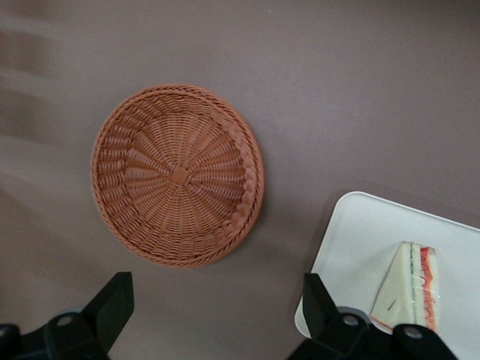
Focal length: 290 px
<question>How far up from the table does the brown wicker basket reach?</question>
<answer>5.8 centimeters</answer>
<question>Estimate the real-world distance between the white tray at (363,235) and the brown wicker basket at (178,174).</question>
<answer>32.4 centimeters</answer>
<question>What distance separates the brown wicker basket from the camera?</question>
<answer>50.1 centimeters</answer>
